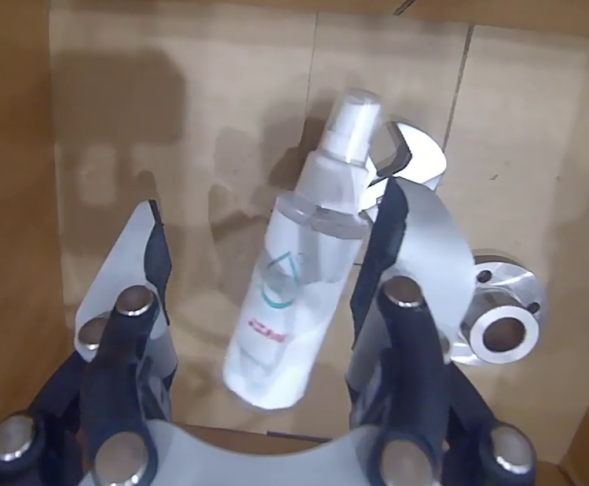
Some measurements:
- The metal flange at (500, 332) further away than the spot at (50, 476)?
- Yes.
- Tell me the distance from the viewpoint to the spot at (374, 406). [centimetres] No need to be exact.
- I'd estimate 7 centimetres.
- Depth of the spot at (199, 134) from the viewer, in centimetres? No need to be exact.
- That's 17 centimetres.
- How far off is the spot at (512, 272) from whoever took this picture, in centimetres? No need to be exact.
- It's about 18 centimetres away.
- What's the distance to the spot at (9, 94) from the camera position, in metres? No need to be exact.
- Maybe 0.13 metres.
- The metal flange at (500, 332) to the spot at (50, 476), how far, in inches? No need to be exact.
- Close to 7 inches.
